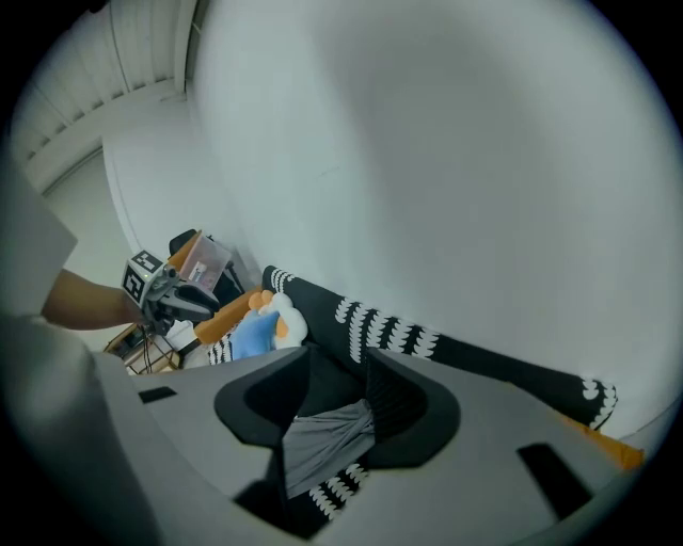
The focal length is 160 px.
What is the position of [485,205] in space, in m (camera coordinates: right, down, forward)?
(0.190, -0.086, 0.161)

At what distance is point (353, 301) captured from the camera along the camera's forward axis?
50.6cm

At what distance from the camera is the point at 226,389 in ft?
0.16

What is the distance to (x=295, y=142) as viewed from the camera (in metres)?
0.34

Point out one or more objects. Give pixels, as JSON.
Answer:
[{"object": "shorts", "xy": [321, 443]}]

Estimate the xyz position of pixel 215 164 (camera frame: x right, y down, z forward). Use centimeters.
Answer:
(-110.7, -93.3, 105.6)

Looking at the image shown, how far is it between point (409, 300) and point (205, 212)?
1896mm

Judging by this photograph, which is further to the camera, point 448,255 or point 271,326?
point 271,326

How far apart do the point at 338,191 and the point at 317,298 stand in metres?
0.40

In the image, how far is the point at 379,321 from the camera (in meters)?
0.41

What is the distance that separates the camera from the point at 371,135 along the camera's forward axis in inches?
8.51

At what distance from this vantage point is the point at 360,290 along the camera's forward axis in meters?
0.46

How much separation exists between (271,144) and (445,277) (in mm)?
584

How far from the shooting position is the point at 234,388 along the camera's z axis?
0.164 ft

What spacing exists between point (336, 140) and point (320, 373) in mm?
742

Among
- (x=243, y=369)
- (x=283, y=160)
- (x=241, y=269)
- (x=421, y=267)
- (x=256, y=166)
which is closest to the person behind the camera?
(x=243, y=369)

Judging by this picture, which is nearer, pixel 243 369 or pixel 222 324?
pixel 243 369

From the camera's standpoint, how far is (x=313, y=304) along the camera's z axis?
2.014ft
